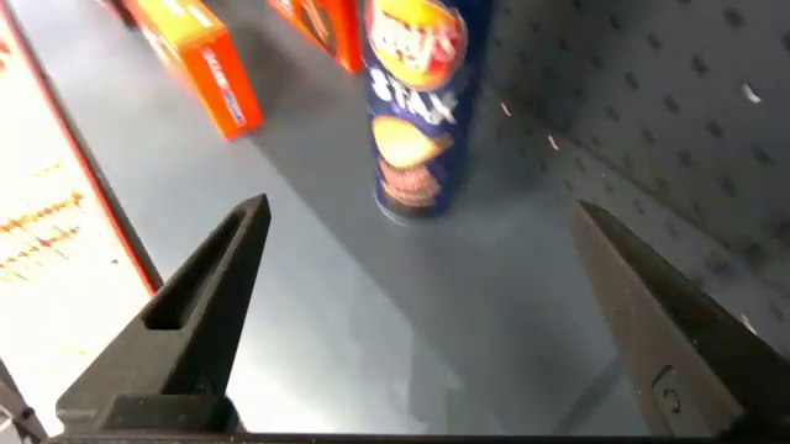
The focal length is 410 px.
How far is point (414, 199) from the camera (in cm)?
31.6
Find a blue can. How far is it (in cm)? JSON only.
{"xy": [424, 32], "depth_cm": 19.3}
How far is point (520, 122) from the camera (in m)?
0.34
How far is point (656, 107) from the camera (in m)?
0.25
